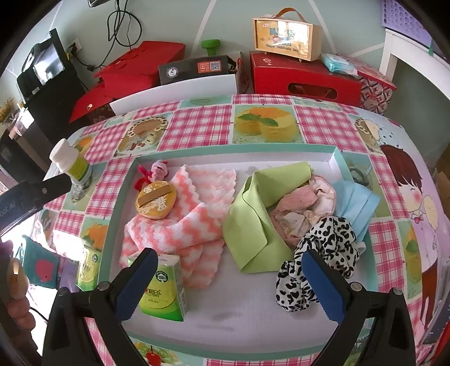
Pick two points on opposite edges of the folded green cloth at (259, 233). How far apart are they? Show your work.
Physical span ~ 10.6 cm
Opposite edges: (250, 273), (275, 167)
Span in pixels = sqrt((275 - 250)**2 + (273 - 167)**2) = 109 px
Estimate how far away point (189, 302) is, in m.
0.150
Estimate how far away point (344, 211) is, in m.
0.142
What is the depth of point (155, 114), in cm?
33.6
